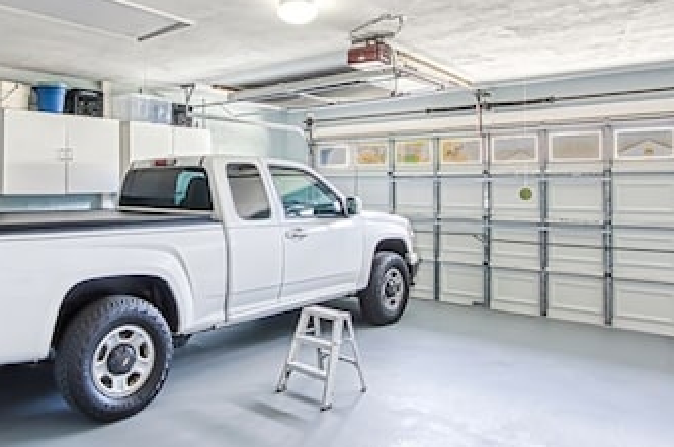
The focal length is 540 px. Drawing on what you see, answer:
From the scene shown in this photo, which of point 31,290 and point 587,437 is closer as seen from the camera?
point 31,290

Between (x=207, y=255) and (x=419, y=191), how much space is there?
4.50 m

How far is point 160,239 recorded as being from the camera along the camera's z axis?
335 cm

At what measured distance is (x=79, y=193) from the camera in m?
5.27

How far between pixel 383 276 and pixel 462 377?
146 cm

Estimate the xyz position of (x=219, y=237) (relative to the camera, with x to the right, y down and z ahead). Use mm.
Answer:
(-844, 94, 3751)

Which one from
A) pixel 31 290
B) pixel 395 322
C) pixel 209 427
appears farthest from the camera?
pixel 395 322

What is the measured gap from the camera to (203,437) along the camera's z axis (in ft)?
10.1

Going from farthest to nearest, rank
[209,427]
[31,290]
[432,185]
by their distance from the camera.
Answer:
[432,185], [209,427], [31,290]

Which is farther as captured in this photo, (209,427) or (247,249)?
(247,249)

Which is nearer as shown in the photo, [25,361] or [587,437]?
[25,361]

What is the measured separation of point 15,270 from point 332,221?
2.84m

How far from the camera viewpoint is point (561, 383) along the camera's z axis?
4.49 meters

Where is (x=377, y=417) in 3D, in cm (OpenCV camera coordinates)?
(21, 118, 356)

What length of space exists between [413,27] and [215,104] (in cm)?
312

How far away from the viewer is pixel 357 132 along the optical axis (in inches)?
315

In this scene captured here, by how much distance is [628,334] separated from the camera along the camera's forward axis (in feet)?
20.3

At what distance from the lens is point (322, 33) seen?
423 cm

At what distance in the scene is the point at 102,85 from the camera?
18.7 ft

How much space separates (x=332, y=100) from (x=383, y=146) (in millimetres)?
1761

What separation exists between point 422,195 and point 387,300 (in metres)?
2.24

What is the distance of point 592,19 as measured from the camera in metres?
4.24

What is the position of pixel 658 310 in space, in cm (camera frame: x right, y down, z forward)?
(318, 85, 637)
